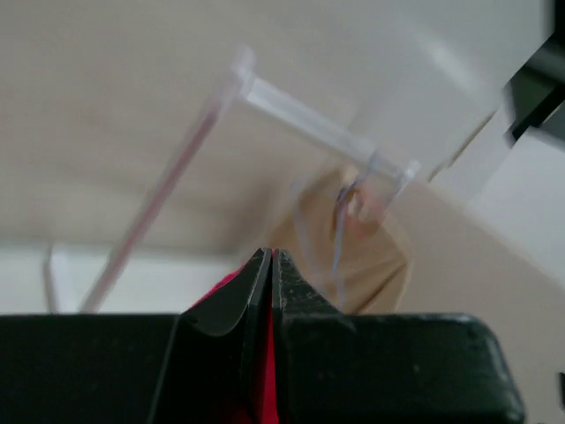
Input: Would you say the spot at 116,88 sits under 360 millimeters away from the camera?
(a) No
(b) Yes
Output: a
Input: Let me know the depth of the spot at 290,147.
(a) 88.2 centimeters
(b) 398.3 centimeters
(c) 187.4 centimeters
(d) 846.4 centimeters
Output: a
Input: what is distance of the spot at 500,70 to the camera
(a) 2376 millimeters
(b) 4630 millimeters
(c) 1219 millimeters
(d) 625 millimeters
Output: c
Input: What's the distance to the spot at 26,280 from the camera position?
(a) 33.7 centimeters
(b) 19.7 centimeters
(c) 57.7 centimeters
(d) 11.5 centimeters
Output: c
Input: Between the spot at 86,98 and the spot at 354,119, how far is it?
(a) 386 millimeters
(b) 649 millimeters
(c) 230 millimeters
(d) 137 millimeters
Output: b
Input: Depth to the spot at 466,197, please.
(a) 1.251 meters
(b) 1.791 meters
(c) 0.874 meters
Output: b
